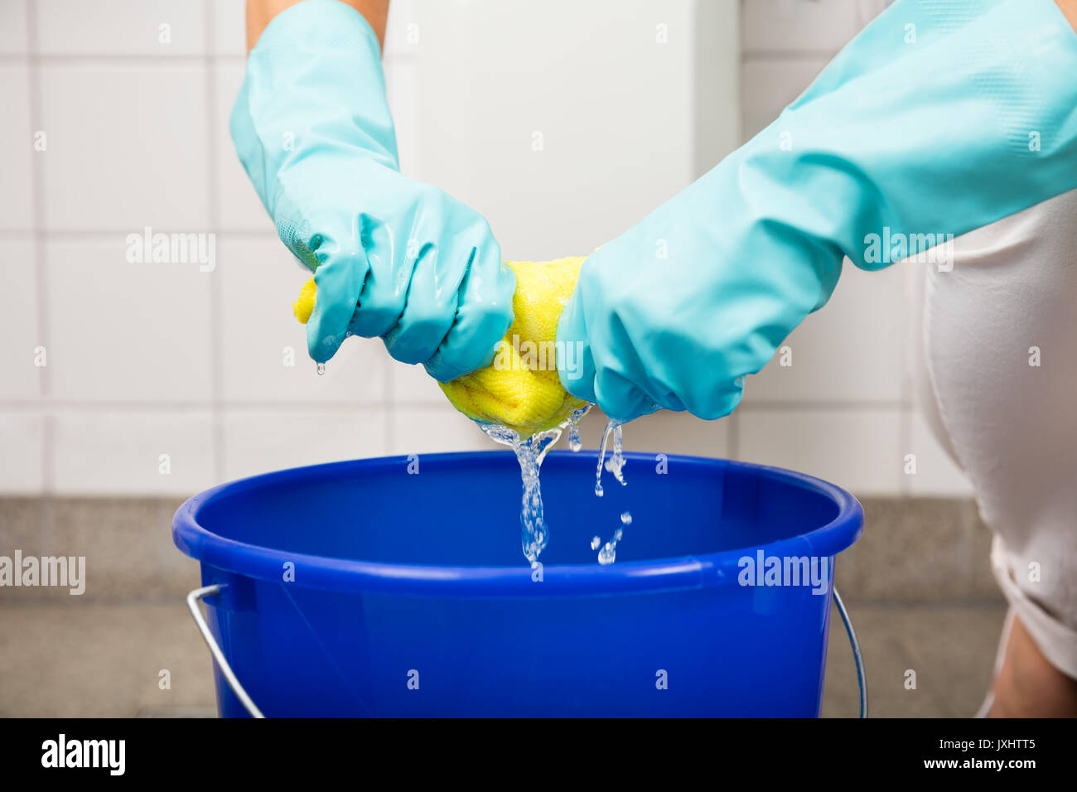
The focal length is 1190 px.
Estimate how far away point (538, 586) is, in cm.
49.5
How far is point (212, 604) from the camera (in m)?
0.559
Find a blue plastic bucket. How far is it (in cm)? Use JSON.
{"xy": [480, 602], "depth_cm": 51.2}
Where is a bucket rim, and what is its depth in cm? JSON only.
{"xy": [506, 574], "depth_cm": 49.4}
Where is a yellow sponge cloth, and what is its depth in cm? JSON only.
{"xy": [517, 354], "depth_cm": 62.6}
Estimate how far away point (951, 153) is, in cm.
53.5
